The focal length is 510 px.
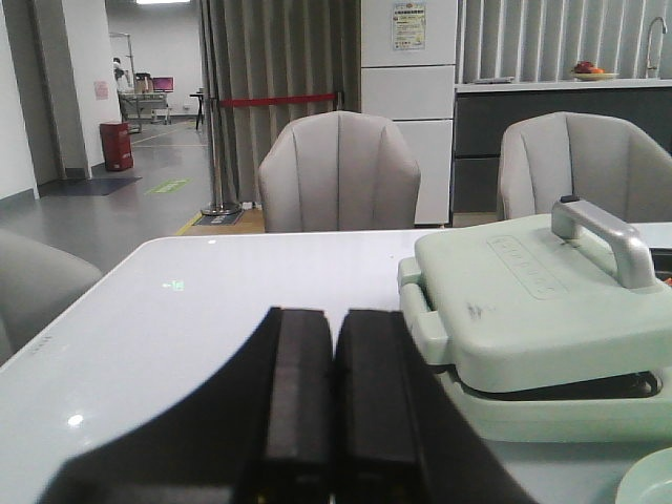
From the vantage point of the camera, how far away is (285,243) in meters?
0.885

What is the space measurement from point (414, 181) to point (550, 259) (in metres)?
1.058

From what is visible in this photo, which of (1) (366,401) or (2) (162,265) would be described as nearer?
(1) (366,401)

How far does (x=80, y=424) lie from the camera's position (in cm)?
43.7

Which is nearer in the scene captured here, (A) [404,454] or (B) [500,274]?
(A) [404,454]

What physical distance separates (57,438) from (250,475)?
0.439 metres

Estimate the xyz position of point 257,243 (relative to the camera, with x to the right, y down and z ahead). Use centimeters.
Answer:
(-13.7, 2.5, 89.0)

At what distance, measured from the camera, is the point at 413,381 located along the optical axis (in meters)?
0.088

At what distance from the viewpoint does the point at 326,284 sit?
714mm

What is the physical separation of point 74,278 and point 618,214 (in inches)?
49.68

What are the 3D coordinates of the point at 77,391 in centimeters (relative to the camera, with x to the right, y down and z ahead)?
(-24.3, 15.2, 48.5)

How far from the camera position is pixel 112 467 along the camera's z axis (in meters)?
0.063

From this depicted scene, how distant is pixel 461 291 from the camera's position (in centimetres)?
42.2

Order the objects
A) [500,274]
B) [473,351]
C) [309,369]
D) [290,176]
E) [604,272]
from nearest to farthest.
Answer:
[309,369], [473,351], [604,272], [500,274], [290,176]

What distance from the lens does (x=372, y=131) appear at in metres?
1.570

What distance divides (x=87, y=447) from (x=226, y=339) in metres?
0.189

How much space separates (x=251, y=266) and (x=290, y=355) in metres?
0.705

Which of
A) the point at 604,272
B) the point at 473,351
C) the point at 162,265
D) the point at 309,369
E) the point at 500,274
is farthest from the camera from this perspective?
the point at 162,265

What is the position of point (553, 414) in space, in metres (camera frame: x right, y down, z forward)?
(0.146, 0.125, 0.350)

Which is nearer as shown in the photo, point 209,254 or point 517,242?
point 517,242

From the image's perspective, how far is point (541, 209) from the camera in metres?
1.355

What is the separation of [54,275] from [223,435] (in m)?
0.754

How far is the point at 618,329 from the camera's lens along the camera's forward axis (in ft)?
1.127
